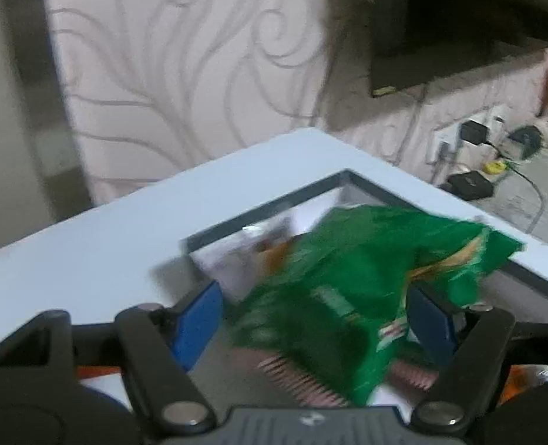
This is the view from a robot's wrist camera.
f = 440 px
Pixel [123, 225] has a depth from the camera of 41.3 cm.
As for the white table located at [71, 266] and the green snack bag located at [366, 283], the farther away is the white table.
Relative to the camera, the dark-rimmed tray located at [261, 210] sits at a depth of 34.9 cm.
